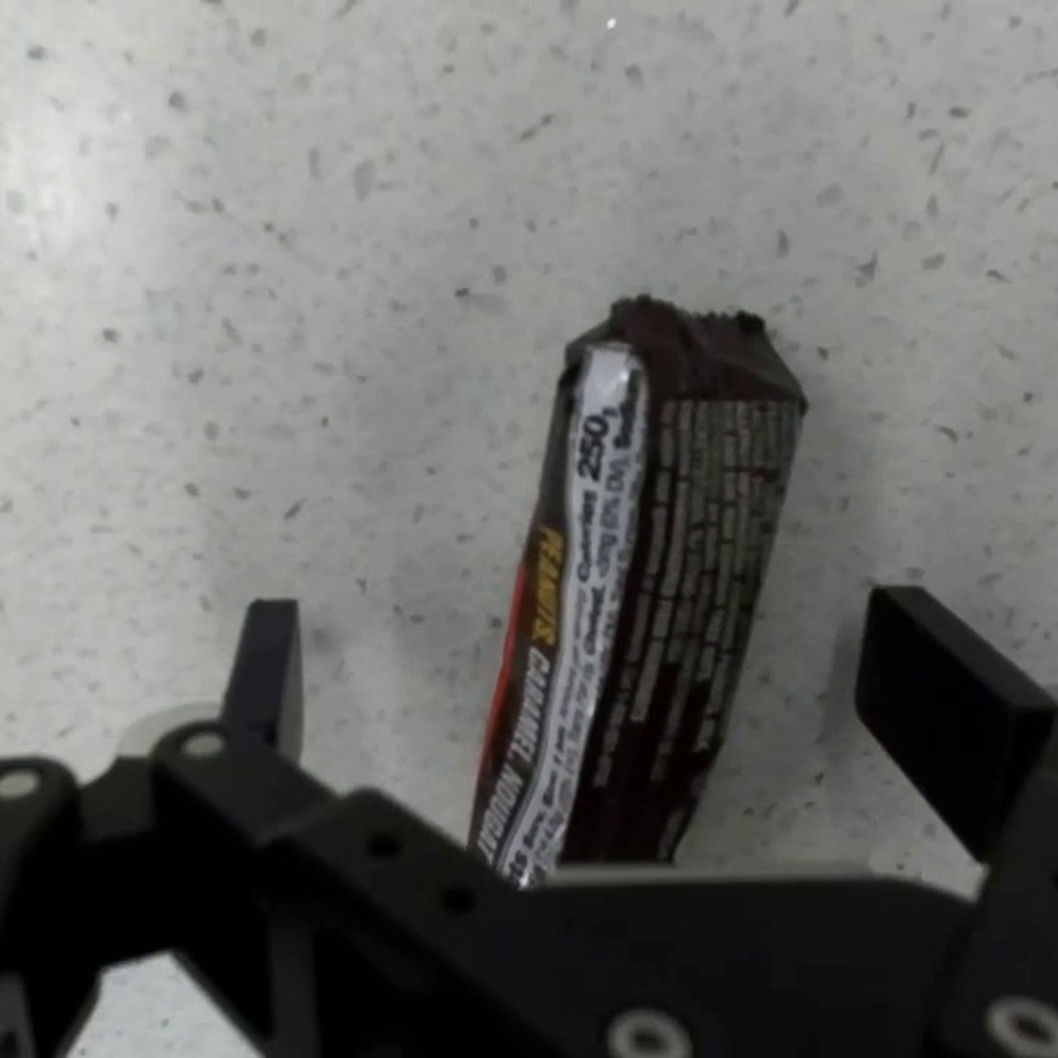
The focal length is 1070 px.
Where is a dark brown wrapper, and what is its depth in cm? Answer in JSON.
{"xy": [651, 589], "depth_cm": 14.2}
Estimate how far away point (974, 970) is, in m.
0.073
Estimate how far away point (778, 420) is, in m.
0.144
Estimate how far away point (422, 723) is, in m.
0.184
